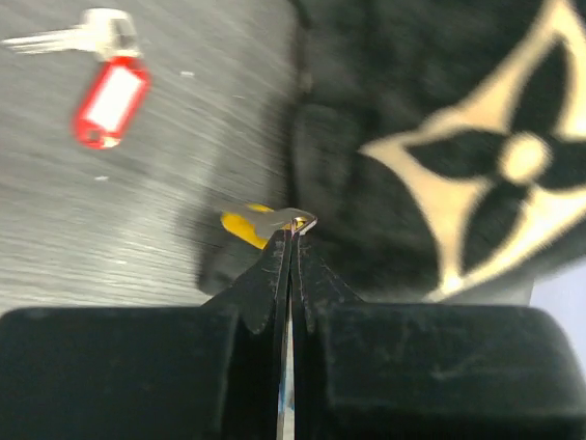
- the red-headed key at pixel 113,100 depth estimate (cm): 20
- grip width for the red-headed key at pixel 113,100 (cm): 2
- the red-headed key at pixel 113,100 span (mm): 50
